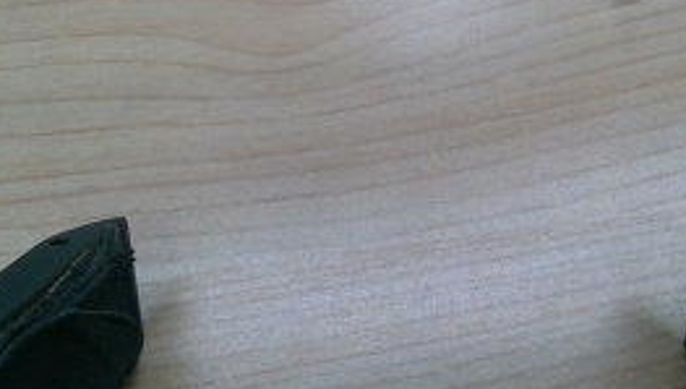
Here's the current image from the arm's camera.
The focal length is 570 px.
In camera coordinates, the spot at (170, 163) has a depth of 11.3 centimeters.
The spot at (449, 84) appears at a camera distance of 12.0 centimeters.
Relative to the camera, the spot at (549, 356) sits at a depth of 9.3 centimeters.
The vector from the spot at (228, 113) to the spot at (549, 356) has a length of 7.7 centimeters.
The spot at (449, 84) and the spot at (410, 103) sit about 1.0 centimeters from each other.
The distance of the spot at (444, 110) from the spot at (507, 77) is about 1.6 centimeters.
The depth of the spot at (228, 113) is 11.8 centimeters.
From where the picture was taken, the spot at (444, 110) is about 11.7 centimeters away.
